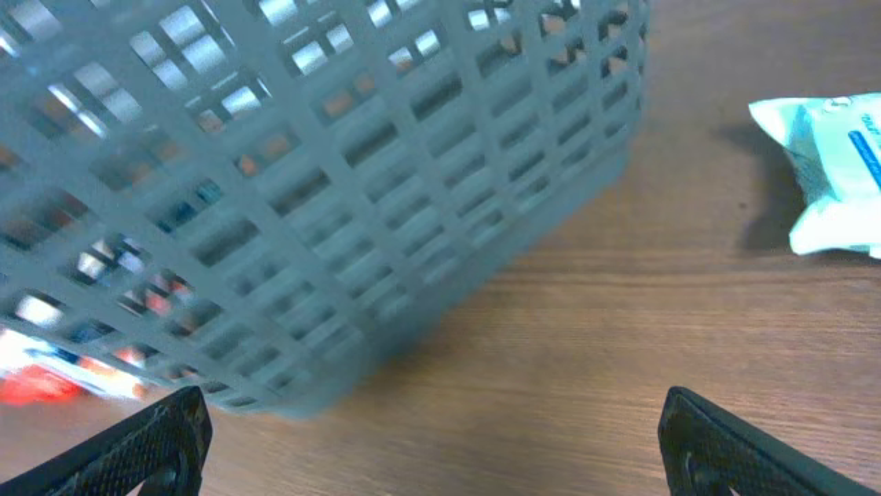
The gripper needs to line up with the package @ 823,128; what side-to-side move does that take?
20.9 cm right
How much more forward travel do the fingers need to be level with the package @ 823,128?
17.4 cm
